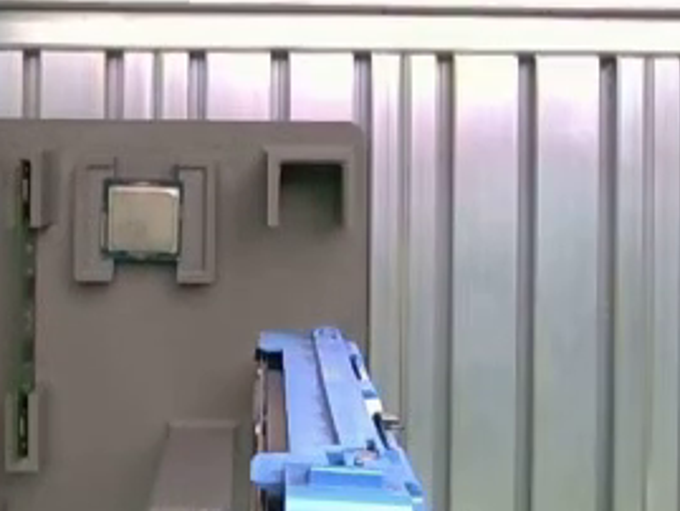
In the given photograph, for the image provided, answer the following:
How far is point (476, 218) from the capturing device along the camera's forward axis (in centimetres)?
48.9

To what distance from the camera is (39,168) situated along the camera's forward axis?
438mm

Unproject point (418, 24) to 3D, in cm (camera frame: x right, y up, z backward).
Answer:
(3.8, 11.1, -47.6)

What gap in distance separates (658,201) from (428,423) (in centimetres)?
15.5

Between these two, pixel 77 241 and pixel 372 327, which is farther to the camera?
pixel 372 327

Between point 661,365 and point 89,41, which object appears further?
point 661,365

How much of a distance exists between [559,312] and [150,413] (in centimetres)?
20.2

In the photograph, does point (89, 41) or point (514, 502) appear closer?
point (89, 41)

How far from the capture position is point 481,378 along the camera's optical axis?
49.7 cm

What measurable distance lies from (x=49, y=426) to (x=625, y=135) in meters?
0.308

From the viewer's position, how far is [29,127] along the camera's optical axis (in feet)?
1.499

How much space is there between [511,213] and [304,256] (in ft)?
0.337

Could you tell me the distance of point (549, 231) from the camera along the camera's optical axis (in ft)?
1.616

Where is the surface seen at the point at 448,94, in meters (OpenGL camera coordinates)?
(0.052, 0.078, -0.482)

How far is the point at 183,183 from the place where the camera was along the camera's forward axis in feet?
1.500

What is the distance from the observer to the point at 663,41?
48.6 cm

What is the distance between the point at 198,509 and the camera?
1.135ft
